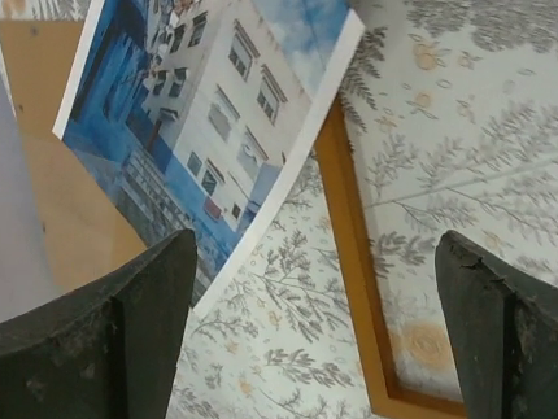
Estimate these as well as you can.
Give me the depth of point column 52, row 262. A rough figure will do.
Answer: 814 millimetres.
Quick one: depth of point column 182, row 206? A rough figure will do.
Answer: 526 millimetres.
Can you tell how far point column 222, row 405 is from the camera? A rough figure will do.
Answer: 595 millimetres.
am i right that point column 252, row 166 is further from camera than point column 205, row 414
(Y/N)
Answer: N.
